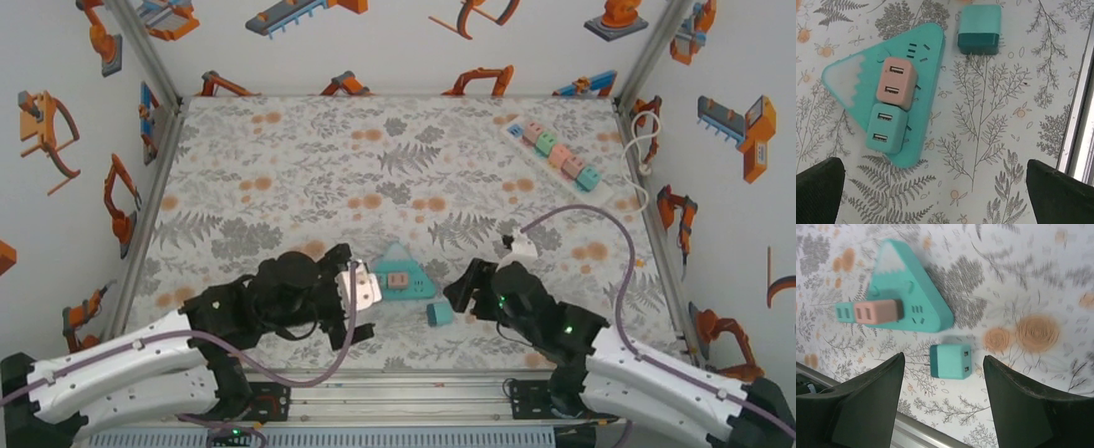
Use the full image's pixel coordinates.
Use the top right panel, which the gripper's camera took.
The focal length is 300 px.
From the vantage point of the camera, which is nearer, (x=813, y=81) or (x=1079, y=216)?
(x=1079, y=216)

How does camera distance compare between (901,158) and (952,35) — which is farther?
(952,35)

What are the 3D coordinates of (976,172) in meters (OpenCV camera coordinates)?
(0.033, 0.063, 0.305)

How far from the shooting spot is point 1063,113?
0.975ft

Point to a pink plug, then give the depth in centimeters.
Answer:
(895, 83), 25.5 centimeters

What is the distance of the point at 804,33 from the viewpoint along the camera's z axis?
0.382m

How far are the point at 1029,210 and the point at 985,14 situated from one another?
0.199m

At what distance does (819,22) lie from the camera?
379mm

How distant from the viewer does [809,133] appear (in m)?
0.355

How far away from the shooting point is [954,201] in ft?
1.000

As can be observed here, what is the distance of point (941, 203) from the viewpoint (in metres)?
0.307

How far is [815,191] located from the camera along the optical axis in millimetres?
111

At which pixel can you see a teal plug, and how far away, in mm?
(885, 126), 250 mm

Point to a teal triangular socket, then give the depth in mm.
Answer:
[923, 59], 303 mm

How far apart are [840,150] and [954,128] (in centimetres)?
13.8

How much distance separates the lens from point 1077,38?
0.306 meters

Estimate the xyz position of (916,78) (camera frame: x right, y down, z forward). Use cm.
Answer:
(-2.8, -3.2, 28.8)

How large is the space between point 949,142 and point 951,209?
0.069 meters

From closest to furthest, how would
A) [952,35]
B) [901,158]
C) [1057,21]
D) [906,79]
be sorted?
[906,79]
[901,158]
[1057,21]
[952,35]

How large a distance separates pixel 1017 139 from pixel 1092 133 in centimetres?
7.1
